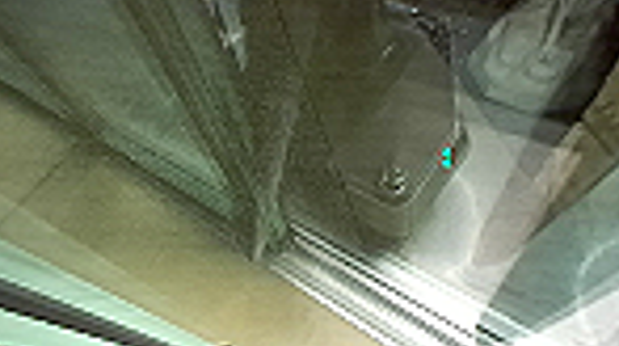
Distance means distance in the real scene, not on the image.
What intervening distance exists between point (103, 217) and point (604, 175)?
1161 mm

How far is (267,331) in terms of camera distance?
1.023 metres

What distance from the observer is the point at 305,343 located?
1.006 meters

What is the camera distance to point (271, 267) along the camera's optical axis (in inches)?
42.42

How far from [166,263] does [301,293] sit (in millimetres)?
394

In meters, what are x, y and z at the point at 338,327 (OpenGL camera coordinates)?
(0.079, -0.414, -1.011)

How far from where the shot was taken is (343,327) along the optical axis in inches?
39.75

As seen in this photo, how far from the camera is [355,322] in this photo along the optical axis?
1.002 m

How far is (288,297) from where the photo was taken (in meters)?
1.063

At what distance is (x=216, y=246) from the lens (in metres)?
1.134

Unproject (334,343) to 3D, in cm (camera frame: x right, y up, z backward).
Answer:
(6.7, -45.5, -99.9)

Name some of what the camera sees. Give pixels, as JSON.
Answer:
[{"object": "glass door", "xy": [166, 99]}, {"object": "metal track", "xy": [376, 301]}]

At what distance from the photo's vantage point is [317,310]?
1037mm

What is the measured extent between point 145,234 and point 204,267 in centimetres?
20.4
